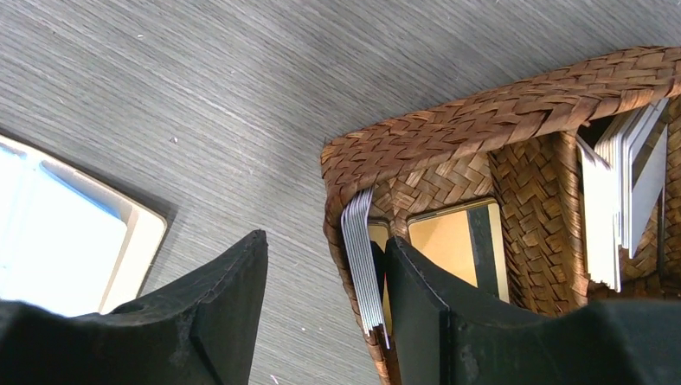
Give me the depth of the spot at pixel [101, 242]. Report lengths in m.
=> 0.22 m
The spot at pixel [619, 130] vs the yellow-tan card at [448, 247], which is nearer the lens?
=> the spot at pixel [619, 130]
distance from the yellow-tan card at [448, 247] to the spot at pixel [101, 242], in m?
=> 0.21 m
Give the depth of the spot at pixel [337, 240] relative to the camera. Report lengths in m.
=> 0.13 m
From where this photo was taken, how far away is the spot at pixel [174, 131], in m?
=> 0.20 m
